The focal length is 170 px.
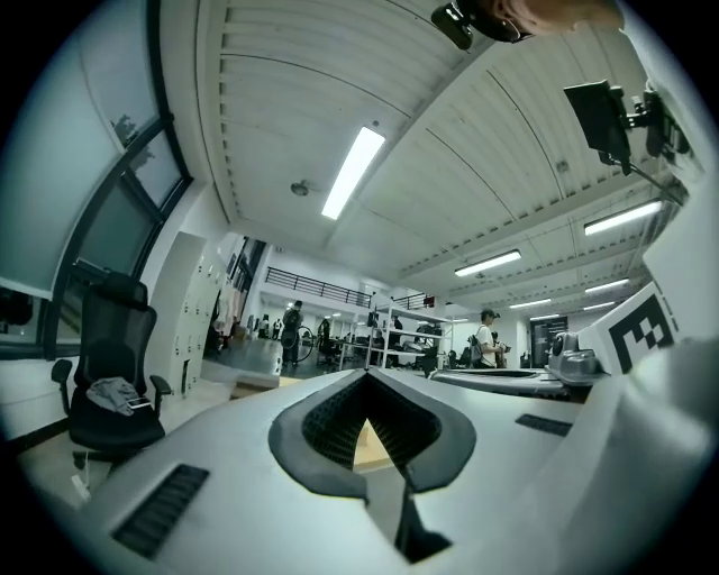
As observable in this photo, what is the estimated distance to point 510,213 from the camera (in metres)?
1.73

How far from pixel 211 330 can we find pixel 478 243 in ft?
15.34

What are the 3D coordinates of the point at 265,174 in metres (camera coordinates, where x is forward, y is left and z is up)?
(1.752, 1.253, 1.420)

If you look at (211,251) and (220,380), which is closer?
(211,251)

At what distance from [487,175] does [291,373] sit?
4.17 metres

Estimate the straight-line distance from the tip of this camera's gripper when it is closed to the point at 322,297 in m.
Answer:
6.23

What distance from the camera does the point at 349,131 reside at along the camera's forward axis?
4.075 ft

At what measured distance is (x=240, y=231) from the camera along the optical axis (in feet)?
8.66

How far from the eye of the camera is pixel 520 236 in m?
1.97

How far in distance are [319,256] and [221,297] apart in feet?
6.43

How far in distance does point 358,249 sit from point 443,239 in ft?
5.18

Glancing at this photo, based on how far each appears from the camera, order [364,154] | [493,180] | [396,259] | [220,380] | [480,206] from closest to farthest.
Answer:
[364,154], [493,180], [480,206], [220,380], [396,259]

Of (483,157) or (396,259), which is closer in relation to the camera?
(483,157)

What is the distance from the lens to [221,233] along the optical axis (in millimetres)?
2336

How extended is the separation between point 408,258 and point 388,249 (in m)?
0.50

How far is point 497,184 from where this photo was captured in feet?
4.69

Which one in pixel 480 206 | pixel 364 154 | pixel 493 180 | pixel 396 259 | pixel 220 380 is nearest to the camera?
pixel 364 154

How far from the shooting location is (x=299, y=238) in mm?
3066

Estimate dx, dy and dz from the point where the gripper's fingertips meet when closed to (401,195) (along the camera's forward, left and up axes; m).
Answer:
(1.809, -0.441, 1.164)

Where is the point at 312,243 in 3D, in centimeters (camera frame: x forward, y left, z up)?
(316.8, 100.5, 84.4)

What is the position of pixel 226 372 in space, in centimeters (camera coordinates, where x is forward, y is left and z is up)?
(214.3, 224.2, -139.2)

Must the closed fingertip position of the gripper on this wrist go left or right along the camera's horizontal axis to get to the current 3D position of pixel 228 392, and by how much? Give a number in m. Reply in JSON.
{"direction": "left", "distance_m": 1.946}

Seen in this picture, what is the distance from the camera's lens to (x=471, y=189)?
1598 mm

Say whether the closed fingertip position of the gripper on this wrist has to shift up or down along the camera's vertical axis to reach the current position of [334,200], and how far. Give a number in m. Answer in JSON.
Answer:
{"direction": "up", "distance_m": 0.973}

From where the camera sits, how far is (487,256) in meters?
2.72

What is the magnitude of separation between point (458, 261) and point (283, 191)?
3200 mm

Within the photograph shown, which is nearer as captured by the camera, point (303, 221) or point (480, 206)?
point (480, 206)
